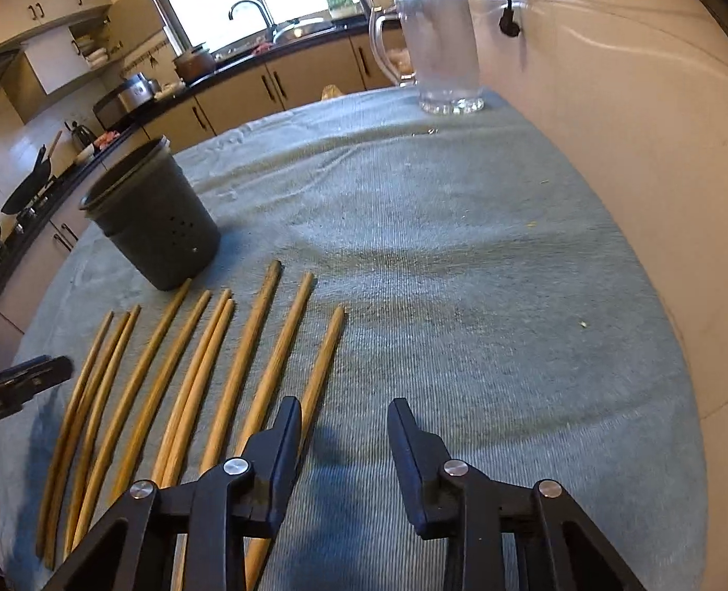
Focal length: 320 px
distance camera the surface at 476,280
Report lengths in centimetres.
Maybe 16.5 cm.
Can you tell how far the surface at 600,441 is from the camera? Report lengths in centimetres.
9.8 cm or so.
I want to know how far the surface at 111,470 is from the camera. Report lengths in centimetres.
Somewhere near 13.3 cm.
